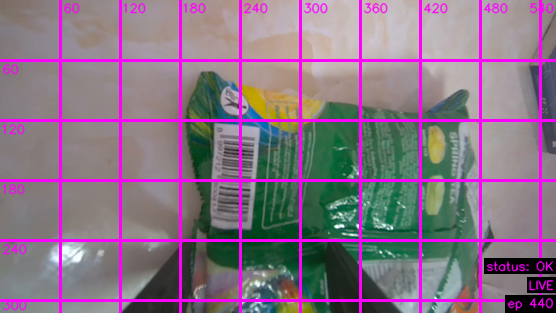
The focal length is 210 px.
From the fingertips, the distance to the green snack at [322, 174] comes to 46 mm.
